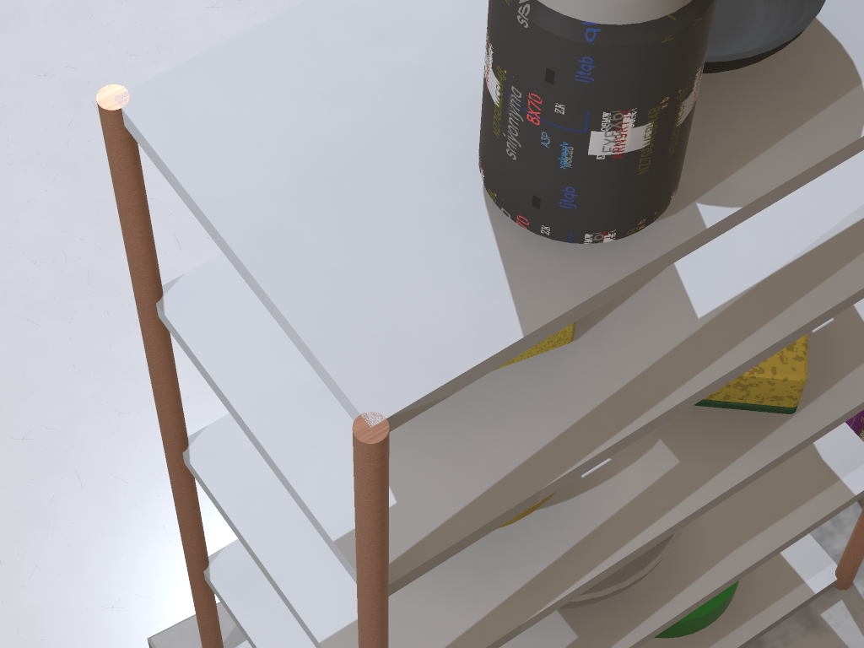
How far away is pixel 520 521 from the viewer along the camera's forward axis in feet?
3.22

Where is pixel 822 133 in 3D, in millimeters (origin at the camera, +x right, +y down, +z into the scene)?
(152, -74, 766)

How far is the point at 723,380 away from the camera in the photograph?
0.87m

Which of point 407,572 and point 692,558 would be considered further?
point 692,558

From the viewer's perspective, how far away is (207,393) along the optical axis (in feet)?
7.10

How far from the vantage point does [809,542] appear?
4.217 feet

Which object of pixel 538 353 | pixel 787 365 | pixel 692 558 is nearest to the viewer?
pixel 538 353

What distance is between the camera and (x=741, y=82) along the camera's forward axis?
779 millimetres

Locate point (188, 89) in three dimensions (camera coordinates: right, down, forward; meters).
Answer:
(-0.095, -0.092, 0.772)

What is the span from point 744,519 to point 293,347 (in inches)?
14.76

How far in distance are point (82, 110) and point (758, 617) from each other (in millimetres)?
1357

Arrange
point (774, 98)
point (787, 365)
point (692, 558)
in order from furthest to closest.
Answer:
point (692, 558) > point (787, 365) > point (774, 98)

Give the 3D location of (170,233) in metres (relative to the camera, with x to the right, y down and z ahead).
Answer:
(-0.302, -0.105, 2.278)

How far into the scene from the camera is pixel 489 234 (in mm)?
737

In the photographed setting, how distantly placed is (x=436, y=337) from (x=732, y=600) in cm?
60.7

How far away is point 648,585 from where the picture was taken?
3.658ft

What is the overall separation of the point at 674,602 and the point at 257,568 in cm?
23.6

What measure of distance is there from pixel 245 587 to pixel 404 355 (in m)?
0.43

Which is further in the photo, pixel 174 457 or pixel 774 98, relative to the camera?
pixel 174 457

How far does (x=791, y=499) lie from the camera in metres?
1.15

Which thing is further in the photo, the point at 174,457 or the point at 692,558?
the point at 692,558

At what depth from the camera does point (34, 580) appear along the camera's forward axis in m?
2.04

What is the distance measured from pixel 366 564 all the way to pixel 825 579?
22.76 inches
